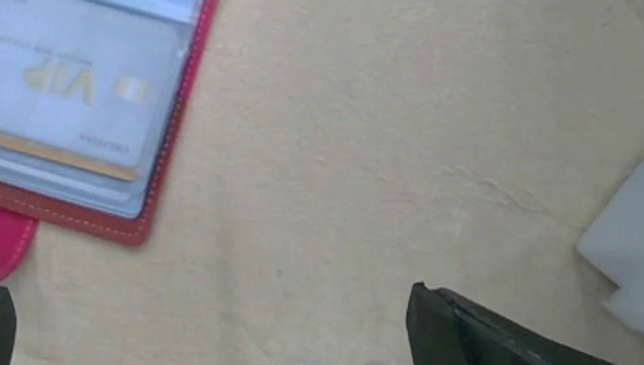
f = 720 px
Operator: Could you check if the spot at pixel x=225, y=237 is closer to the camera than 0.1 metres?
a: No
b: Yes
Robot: a
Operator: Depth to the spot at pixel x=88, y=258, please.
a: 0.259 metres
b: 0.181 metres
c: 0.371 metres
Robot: a
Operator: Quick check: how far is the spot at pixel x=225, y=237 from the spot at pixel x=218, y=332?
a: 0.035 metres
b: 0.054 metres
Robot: a
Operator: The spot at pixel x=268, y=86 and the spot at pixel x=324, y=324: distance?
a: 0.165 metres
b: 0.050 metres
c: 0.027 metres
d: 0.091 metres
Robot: d
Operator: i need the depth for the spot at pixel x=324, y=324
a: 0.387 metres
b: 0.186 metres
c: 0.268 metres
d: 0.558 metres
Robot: c
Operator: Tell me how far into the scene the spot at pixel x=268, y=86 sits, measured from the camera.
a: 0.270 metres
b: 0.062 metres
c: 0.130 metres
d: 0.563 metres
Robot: a
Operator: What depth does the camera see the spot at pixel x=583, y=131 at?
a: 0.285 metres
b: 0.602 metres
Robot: a
